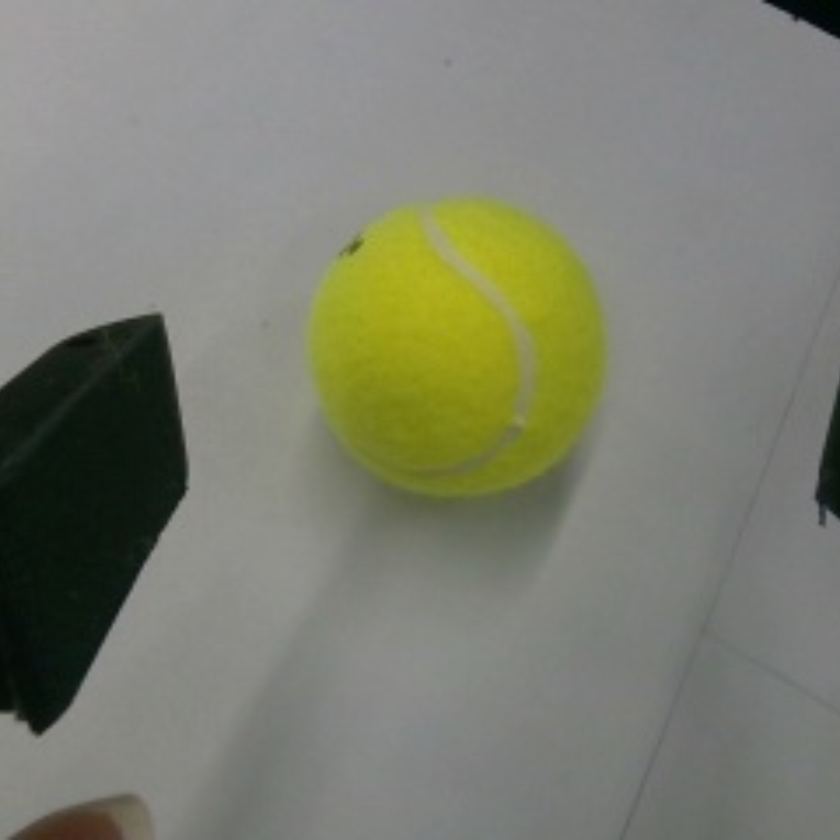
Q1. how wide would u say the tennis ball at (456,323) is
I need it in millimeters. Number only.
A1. 60

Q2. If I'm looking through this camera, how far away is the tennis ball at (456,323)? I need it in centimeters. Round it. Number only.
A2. 14

